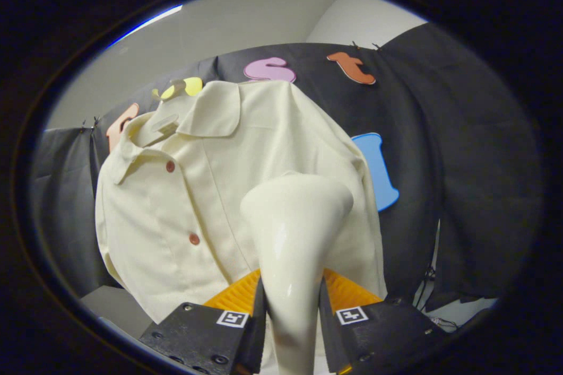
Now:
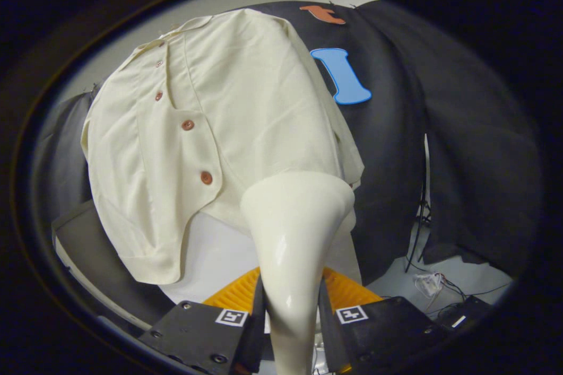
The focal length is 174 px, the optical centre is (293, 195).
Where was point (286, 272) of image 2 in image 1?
moved
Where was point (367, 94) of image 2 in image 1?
[396, 194]
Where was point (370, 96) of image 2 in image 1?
[398, 196]
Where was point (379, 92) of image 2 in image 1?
[406, 188]
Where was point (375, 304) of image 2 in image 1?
on the gripper
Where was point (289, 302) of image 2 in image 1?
moved
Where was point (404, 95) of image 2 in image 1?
[428, 184]
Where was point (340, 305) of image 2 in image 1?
on the gripper
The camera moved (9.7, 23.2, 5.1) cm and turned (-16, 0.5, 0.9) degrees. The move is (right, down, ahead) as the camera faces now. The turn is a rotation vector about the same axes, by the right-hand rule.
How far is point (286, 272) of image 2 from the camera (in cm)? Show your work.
In image 1: it moved, so can't triangulate
Depth by eye ≈ 9.9 cm
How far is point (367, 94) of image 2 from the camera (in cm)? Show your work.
In image 1: (396, 194)
Lens distortion: too large to triangulate
Depth by eye ≈ 46.3 cm
